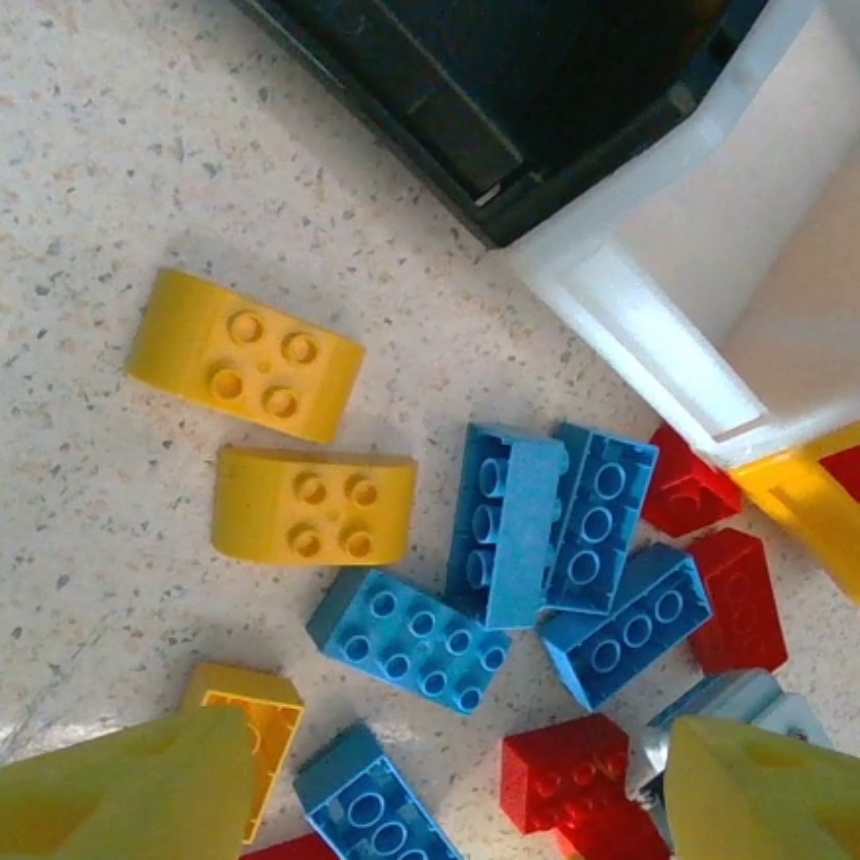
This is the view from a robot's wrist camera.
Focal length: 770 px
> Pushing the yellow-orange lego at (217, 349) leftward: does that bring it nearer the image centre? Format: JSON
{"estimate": "no"}
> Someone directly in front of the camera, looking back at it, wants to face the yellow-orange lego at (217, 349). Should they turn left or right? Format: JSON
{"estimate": "right"}
